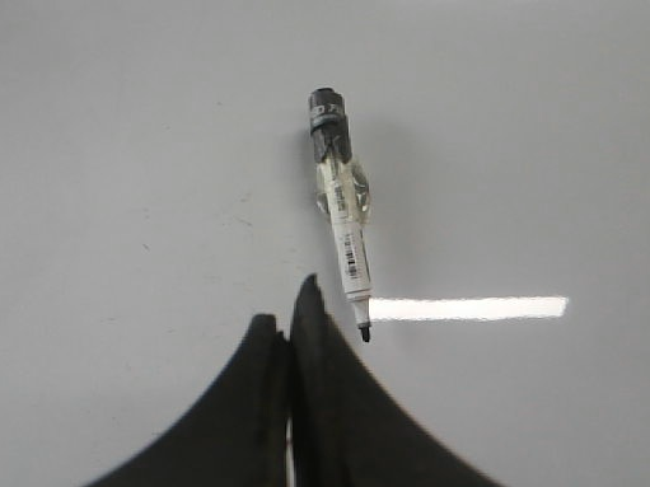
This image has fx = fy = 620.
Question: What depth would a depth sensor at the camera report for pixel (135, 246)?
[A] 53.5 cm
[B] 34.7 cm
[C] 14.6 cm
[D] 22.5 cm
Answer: [B] 34.7 cm

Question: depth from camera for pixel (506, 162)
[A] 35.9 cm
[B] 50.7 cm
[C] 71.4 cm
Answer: [A] 35.9 cm

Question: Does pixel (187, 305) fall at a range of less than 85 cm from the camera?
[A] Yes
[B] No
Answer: [A] Yes

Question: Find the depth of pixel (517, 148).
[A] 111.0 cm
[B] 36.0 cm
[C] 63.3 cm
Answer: [B] 36.0 cm

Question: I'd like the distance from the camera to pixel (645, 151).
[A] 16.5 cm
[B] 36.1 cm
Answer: [B] 36.1 cm

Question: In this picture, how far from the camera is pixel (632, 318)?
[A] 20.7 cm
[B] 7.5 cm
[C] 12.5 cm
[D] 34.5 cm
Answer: [D] 34.5 cm

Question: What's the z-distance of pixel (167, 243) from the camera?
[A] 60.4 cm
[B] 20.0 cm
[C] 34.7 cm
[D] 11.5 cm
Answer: [C] 34.7 cm

